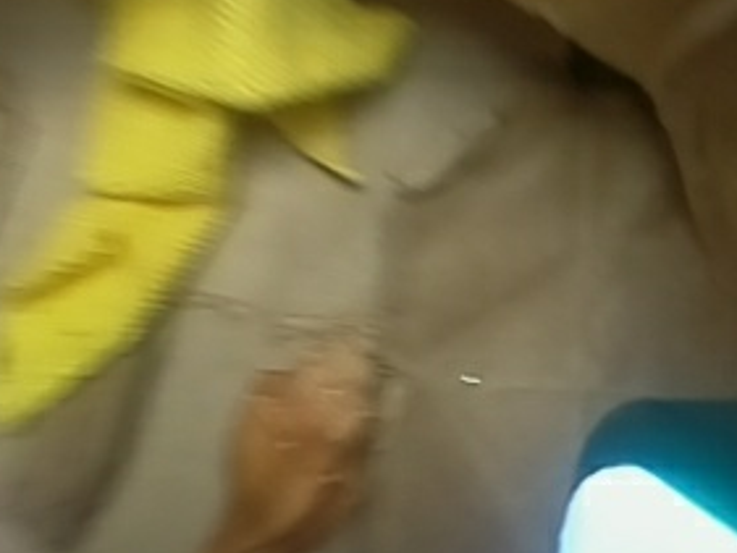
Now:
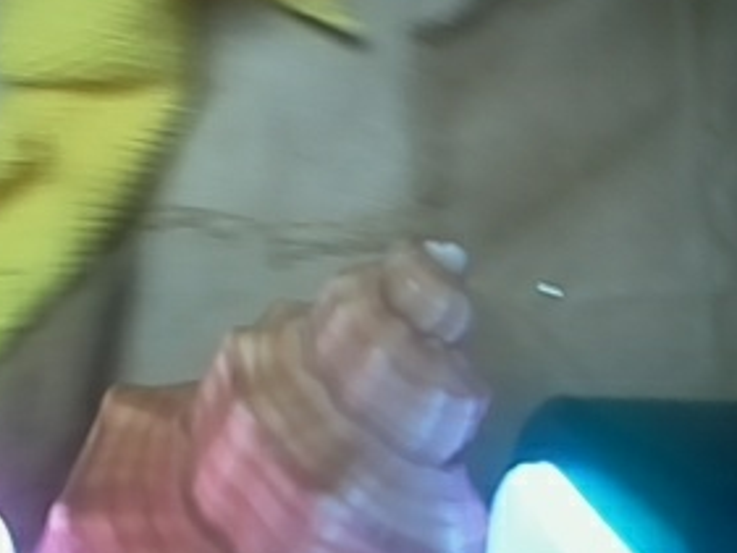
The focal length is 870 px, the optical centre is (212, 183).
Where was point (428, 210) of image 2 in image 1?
[390, 316]
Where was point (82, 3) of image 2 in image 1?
[166, 145]
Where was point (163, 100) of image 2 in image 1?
[208, 215]
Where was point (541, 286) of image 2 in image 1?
[463, 377]
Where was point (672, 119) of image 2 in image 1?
[569, 267]
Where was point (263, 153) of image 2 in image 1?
[277, 260]
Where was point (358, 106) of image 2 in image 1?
[349, 233]
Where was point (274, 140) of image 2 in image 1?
[286, 251]
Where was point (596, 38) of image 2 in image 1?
[523, 205]
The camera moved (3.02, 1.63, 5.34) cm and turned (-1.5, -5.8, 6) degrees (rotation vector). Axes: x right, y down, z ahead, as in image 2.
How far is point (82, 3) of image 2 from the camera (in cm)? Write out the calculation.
In image 1: (166, 145)
Lens distortion: small
With the camera's turn undone = (166, 145) rotated by (1.5, 5.8, -6) degrees = (249, 123)
Shift in x = 249 − 82 = 167 px
Pixels from centre = 249 − 212 = 37 px
Depth = (focal length × move right − pixels from centre × move ahead) / shift = (870 × 3.02 − 37 × 5.34) / 167 = (2627.4 − 197.58) / 167 = 2429.82 / 167 = 14.5 cm
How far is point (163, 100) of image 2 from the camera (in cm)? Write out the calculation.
In image 1: (208, 215)
Lens distortion: small
With the camera's turn undone = (208, 215) rotated by (1.5, 5.8, -6) degrees = (298, 188)
Shift in x = 298 − 163 = 135 px
Pixels from centre = 298 − 212 = 86 px
Depth = (focal length × move right − pixels from centre × move ahead) / shift = (870 × 3.02 − 86 × 5.34) / 135 = (2627.4 − 459.24) / 135 = 2168.16 / 135 = 16.1 cm
